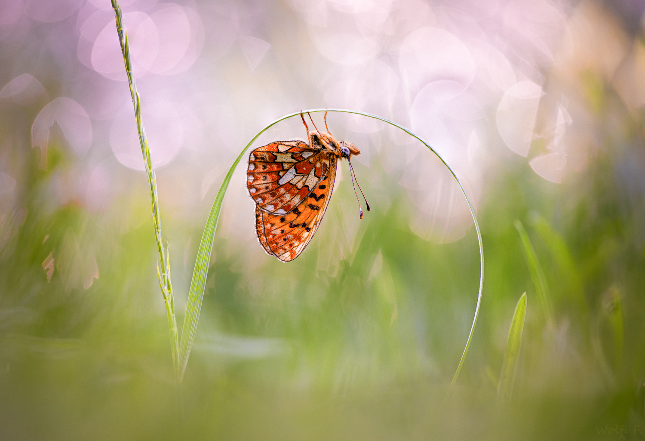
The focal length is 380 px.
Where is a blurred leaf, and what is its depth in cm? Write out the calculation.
Location: (511, 352)
Opposite edges: (502, 402), (524, 292)
Span in the image = √((524 - 502)² + (402 - 292)²) = 112 px
Actual span ≈ 1.8 cm
Distance from the camera = focal length · actual span / span in the image = 380 · 1.8 / 112 = 6.1 cm
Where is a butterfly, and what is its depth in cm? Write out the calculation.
Location: (295, 188)
Opposite edges: (267, 253), (326, 113)
Span in the image = √((326 - 267)² + (253 - 113)²) = 152 px
Actual span ≈ 3.2 cm
Distance from the camera = focal length · actual span / span in the image = 380 · 3.2 / 152 = 8.0 cm
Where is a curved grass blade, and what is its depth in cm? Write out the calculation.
Location: (213, 225)
Opposite edges: (195, 269), (468, 201)
Span in the image = √((468 - 195)² + (269 - 201)²) = 281 px
Actual span ≈ 4.3 cm
Distance from the camera = focal length · actual span / span in the image = 380 · 4.3 / 281 = 5.8 cm
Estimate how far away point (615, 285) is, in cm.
7.8
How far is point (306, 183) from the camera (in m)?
0.082
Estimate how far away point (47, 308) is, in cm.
6.6
